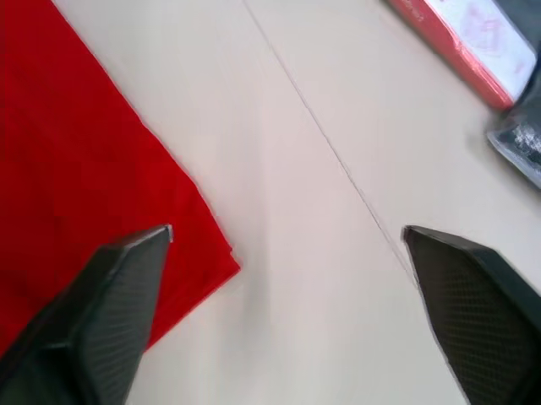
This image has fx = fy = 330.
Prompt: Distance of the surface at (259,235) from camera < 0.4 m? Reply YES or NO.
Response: YES.

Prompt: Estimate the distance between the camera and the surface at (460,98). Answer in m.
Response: 0.266 m.

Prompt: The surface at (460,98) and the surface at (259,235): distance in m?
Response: 0.210 m.

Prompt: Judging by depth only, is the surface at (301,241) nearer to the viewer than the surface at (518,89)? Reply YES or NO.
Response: YES.

